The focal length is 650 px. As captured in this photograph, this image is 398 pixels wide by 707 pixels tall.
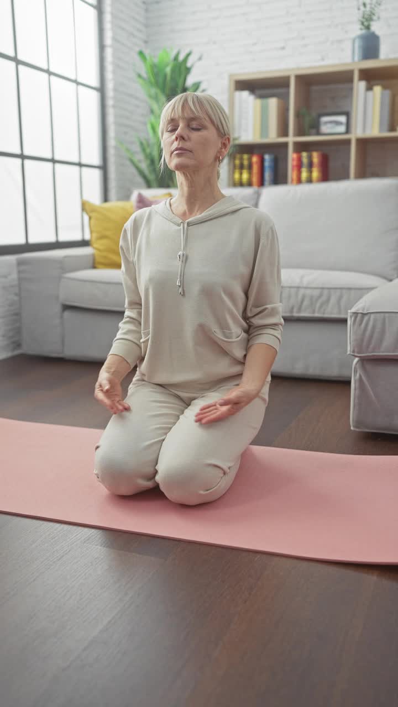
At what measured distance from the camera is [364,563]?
1242 mm

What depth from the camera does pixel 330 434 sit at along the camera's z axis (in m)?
2.06

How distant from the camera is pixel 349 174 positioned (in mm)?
4672

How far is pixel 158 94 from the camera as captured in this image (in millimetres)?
4324

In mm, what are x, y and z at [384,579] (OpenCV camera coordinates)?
(344, 419, 1197)

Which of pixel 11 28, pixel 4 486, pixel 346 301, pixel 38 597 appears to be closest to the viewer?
pixel 38 597

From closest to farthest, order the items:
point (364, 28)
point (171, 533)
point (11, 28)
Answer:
point (171, 533)
point (11, 28)
point (364, 28)

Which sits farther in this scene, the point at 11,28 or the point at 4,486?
the point at 11,28

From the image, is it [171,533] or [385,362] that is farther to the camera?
[385,362]

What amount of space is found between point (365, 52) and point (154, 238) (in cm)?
329

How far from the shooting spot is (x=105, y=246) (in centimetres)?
346

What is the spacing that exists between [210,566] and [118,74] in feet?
13.9

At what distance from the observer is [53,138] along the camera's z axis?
4.02 meters

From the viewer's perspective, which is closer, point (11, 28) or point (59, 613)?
point (59, 613)

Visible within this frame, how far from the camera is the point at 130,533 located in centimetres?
138

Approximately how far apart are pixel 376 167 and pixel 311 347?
238cm

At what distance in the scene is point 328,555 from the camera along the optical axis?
49.7 inches

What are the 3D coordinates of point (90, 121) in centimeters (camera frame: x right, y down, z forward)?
(-75, -162, 451)

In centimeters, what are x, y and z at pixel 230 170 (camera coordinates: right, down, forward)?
(22, -132, 464)

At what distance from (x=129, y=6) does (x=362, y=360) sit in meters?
3.89

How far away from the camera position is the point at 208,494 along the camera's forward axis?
1.46 metres

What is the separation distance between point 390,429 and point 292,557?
2.87 feet

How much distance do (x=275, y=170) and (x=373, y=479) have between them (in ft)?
11.0
